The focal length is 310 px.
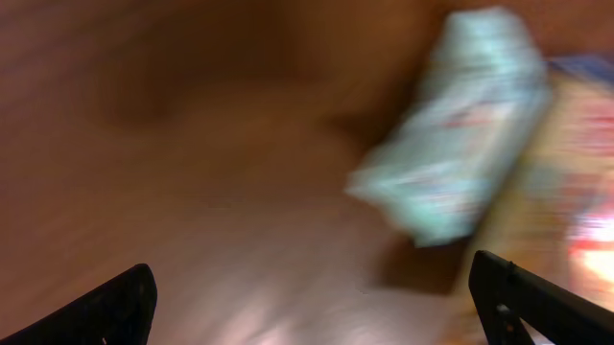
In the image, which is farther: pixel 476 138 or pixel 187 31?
pixel 476 138

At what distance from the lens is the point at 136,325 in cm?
8.4

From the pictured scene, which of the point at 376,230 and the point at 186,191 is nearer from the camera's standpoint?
the point at 186,191

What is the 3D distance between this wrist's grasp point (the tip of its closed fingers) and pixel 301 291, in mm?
108

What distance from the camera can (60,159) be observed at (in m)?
0.161

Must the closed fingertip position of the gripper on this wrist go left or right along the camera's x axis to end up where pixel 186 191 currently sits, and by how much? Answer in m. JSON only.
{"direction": "left", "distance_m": 0.066}

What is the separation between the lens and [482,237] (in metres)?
0.217

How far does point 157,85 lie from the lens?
169mm

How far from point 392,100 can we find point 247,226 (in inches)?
4.71

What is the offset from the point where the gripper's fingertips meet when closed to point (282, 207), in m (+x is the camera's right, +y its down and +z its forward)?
(-0.013, -0.013, 0.093)

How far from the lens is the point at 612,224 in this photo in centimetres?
23.1

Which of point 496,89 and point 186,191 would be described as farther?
point 496,89

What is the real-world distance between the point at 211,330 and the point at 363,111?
0.528 ft

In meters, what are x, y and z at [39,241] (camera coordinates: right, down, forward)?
(-0.139, 0.037, 0.162)

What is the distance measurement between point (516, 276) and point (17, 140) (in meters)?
0.217

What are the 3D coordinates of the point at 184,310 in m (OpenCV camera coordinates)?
(-0.070, 0.081, 0.180)

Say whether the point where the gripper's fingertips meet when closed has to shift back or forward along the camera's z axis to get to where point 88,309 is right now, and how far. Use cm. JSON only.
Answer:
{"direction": "back", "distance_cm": 2.9}

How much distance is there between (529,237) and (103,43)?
11.74 inches

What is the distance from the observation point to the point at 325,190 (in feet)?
0.633

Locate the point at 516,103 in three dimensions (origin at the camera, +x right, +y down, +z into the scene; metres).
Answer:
(0.146, -0.046, 0.212)

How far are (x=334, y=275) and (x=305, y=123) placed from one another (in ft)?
0.321

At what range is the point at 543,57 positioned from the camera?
0.716ft

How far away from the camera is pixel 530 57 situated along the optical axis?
213mm

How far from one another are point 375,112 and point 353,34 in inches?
1.96

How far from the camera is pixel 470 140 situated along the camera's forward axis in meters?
0.207
